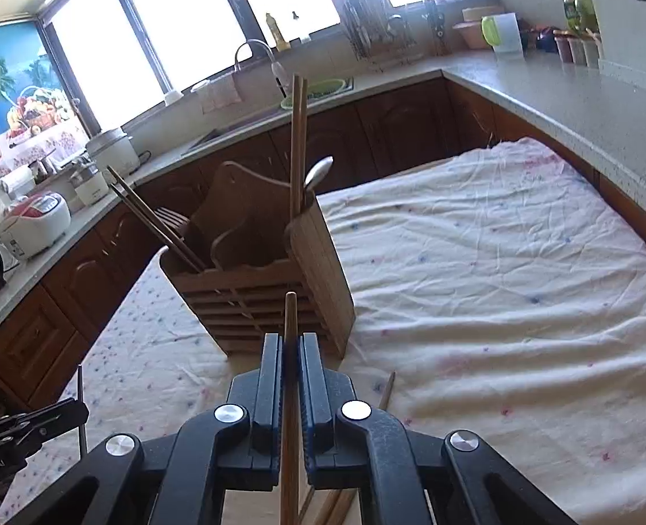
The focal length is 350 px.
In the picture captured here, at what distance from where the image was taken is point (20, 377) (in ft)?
2.473

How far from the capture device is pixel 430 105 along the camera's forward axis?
1184 millimetres

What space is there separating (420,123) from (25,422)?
136.7 centimetres

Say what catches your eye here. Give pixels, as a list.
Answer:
- pale wooden chopstick (290, 317)

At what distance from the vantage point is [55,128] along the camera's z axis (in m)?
1.662

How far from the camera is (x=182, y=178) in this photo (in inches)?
56.82

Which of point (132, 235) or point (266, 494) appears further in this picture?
point (132, 235)

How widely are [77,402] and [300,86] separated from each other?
274 millimetres

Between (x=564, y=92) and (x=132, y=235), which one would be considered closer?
(x=564, y=92)

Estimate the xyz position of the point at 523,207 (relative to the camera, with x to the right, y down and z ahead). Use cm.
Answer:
(25.9, -6.7, 39.8)

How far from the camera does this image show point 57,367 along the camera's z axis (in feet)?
2.980

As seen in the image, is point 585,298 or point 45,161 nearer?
point 585,298

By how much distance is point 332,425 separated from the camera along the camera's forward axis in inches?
3.01

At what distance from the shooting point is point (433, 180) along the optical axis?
1.720 ft

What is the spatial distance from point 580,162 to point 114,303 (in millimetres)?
1512

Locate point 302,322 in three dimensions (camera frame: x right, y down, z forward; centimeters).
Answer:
(-1.7, 5.2, 30.3)

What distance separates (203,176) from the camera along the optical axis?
142.8 centimetres

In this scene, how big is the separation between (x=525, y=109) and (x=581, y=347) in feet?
1.623
